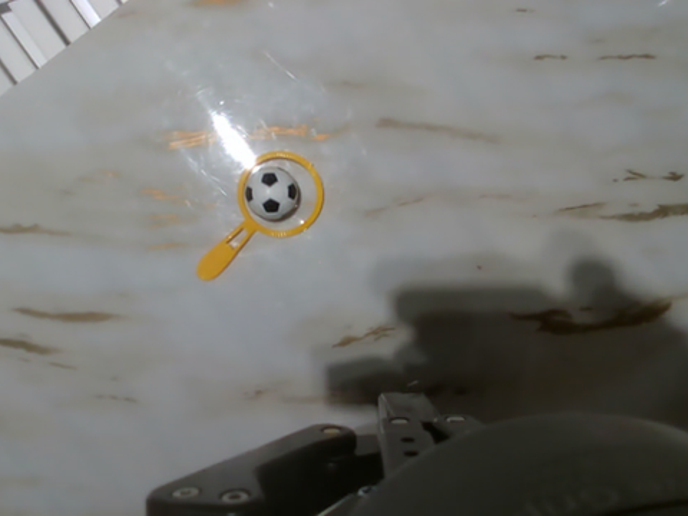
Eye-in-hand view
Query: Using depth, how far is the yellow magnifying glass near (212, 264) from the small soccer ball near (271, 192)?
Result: 7.4cm
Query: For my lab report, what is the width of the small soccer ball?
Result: 3.5cm
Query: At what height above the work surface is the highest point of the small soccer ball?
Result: 3.4cm
